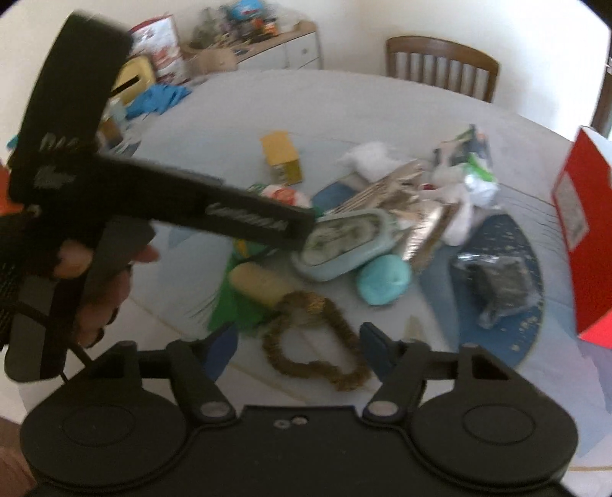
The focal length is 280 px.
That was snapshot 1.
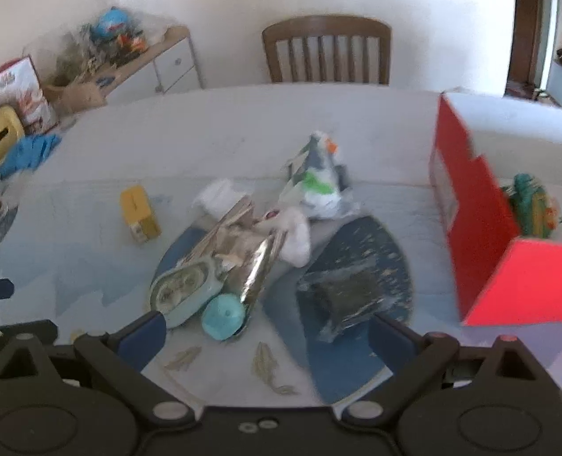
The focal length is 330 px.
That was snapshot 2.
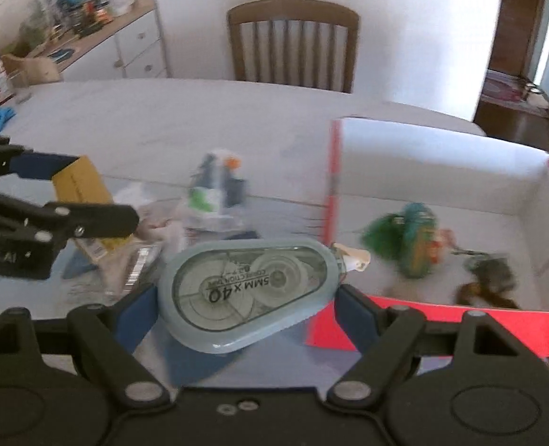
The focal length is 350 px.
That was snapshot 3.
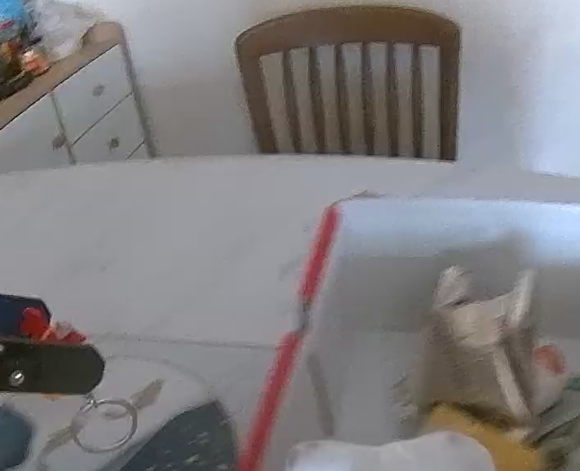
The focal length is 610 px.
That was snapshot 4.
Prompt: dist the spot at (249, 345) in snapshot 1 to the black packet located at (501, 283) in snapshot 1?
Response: 19.8 cm

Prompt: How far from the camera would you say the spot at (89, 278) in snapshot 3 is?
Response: 36.4 cm

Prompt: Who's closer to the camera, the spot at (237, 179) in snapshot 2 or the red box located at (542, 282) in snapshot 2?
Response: the red box located at (542, 282) in snapshot 2

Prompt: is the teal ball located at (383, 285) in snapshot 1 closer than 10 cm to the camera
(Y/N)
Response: N

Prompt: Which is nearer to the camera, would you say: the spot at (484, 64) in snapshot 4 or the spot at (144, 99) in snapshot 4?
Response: the spot at (484, 64) in snapshot 4

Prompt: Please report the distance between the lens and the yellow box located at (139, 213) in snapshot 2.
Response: 34.4 cm

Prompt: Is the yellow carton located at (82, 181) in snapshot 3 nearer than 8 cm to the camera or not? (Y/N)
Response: N

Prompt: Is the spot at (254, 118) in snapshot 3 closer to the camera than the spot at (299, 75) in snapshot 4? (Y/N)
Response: Y

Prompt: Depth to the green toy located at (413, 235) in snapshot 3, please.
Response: 34.5 cm

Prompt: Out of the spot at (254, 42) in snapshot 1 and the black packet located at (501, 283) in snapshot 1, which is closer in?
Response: the black packet located at (501, 283) in snapshot 1

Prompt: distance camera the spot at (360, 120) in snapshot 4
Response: 131.4 cm

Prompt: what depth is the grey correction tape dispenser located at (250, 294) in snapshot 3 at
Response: 13.6 cm

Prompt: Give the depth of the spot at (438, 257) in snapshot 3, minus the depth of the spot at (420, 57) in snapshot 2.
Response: -74.0 cm

